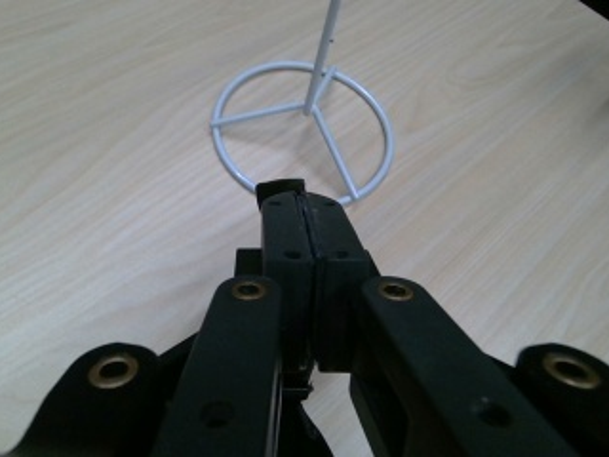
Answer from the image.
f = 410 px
The surface at <541, 337> and the surface at <379, 412> are 0.25 metres apart.
The estimated depth of the surface at <305, 294> from the camera is 0.09 metres.
Of the surface at <520, 103> and the surface at <379, 412>, the lower depth value goes to the surface at <379, 412>.
The range from the camera to the surface at <568, 355> is 0.07 metres.
